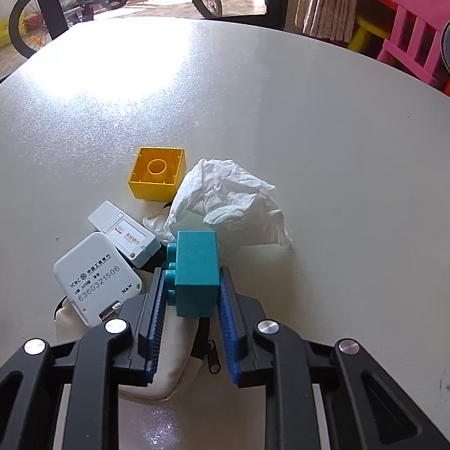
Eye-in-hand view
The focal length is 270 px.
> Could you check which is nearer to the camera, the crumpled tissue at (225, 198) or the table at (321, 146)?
The crumpled tissue
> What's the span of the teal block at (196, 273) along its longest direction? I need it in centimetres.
4.2 cm
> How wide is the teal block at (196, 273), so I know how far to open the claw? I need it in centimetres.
2.3 cm
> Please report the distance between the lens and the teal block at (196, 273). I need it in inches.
4.4 in
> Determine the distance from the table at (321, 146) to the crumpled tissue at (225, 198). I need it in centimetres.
11.6 cm
